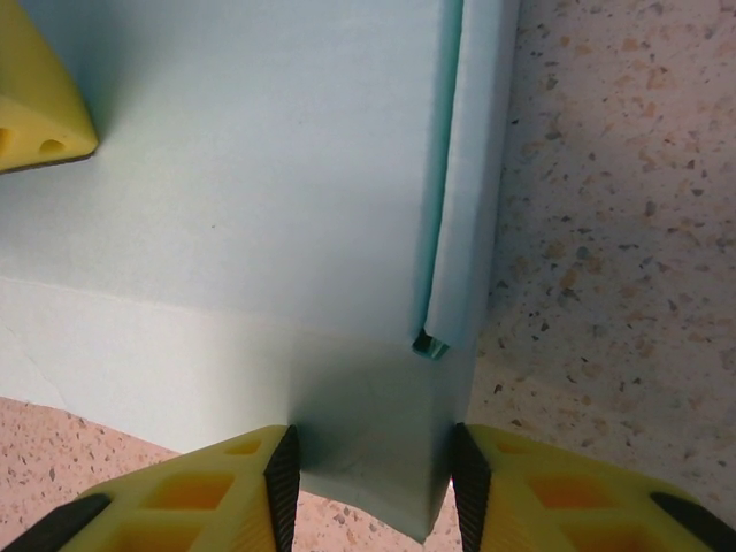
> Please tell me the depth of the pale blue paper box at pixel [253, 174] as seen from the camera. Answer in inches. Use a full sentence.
Measured from the camera, the pale blue paper box at pixel [253, 174] is 3.4in away.
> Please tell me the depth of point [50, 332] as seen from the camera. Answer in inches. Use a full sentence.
Measured from the camera, point [50, 332] is 4.7in away.
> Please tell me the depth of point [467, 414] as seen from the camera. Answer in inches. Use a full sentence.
Measured from the camera, point [467, 414] is 4.4in away.
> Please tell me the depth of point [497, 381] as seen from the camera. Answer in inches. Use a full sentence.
Measured from the camera, point [497, 381] is 4.3in away.
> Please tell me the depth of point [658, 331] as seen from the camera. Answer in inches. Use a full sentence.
Measured from the camera, point [658, 331] is 3.8in away.
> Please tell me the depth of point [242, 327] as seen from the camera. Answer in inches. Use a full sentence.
Measured from the camera, point [242, 327] is 3.6in away.
